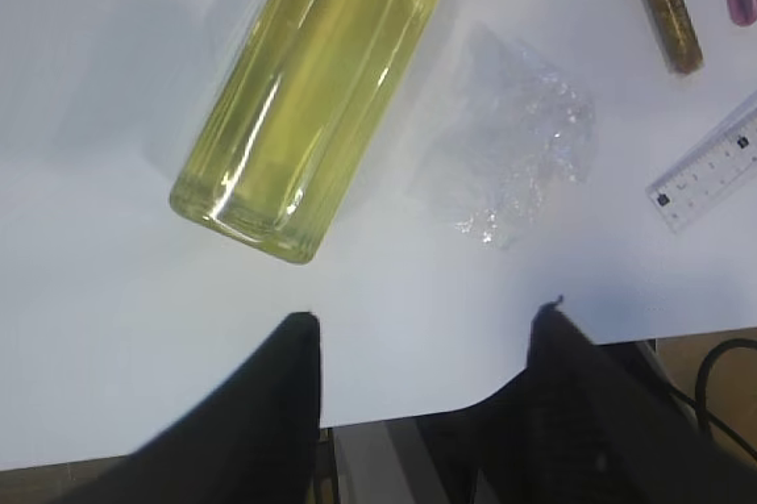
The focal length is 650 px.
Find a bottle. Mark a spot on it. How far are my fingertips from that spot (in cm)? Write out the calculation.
Where the fingertips would meet: at (426, 356), depth ≈ 12.0 cm
Bottle: at (336, 32), depth ≈ 24.2 cm
Ahead = object depth − fingertip depth = 24.2 − 12.0 = 12.2 cm
Right of the fingertips ≈ -3.1 cm
Down from the fingertips ≈ -8.9 cm
Total distance = √(ahead² + right² + down²) = √(12.2² + (-3.1)² + (-8.9)²) = 15.4 cm
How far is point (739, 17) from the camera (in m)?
0.331
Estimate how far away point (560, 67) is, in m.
0.317
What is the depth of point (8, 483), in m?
0.971
